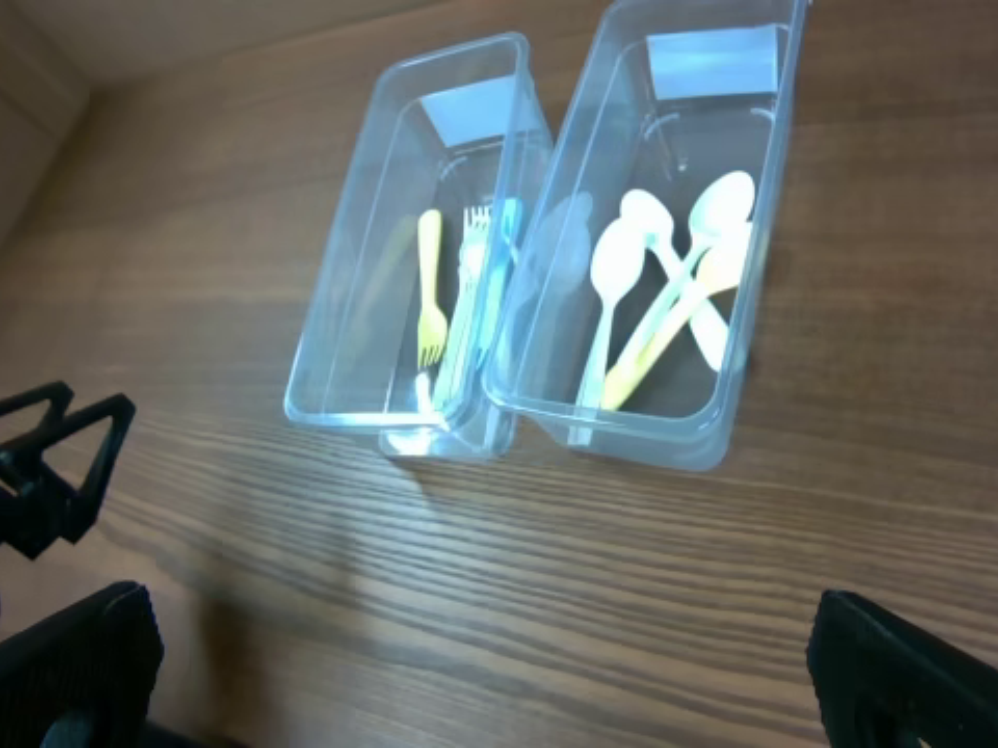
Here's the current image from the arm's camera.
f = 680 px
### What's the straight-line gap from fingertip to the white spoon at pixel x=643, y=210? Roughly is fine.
Around 17 inches, I'd say.

